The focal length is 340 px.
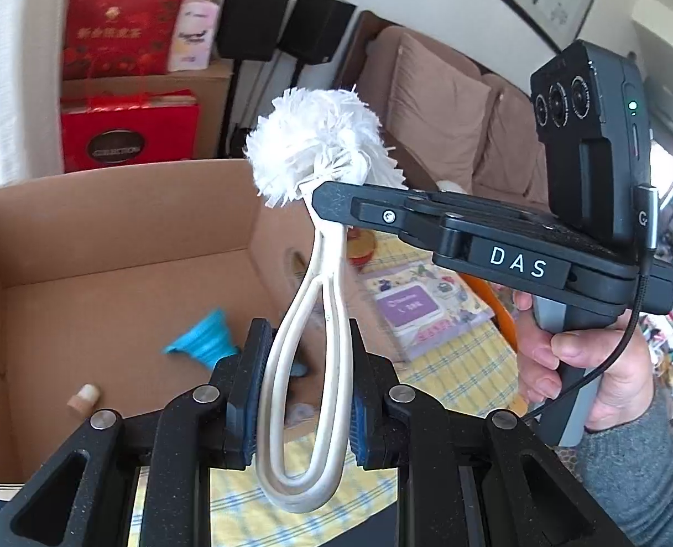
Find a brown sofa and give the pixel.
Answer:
[444,119]

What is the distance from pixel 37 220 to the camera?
224 mm

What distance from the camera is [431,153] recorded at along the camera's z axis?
1.132m

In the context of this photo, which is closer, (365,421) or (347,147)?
(365,421)

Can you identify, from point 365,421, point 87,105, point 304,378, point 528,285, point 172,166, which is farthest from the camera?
point 87,105

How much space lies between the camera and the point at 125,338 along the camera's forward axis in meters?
0.297

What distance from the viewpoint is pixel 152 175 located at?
27.3 cm

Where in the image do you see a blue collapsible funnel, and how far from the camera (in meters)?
(203,342), 0.287 meters

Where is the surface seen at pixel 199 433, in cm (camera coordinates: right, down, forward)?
(-2.9, 3.6, 6.4)

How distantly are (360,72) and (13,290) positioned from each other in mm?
1233

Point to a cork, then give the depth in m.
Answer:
(83, 397), 0.240 m

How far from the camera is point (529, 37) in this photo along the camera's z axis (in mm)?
1334

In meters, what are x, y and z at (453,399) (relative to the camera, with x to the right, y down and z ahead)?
(0.159, 0.170, 0.413)

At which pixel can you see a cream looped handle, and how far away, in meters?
[311, 361], 0.355 meters

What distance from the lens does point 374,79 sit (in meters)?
1.055

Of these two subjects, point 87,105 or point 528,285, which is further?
point 87,105

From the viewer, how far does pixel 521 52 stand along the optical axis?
140.0 cm

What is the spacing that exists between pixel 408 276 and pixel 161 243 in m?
0.354

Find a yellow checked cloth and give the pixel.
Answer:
(448, 361)

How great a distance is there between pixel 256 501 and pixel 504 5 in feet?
6.406

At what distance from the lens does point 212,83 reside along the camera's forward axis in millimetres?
609

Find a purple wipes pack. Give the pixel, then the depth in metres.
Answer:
(416, 312), 0.454 metres

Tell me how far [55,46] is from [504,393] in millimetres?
789
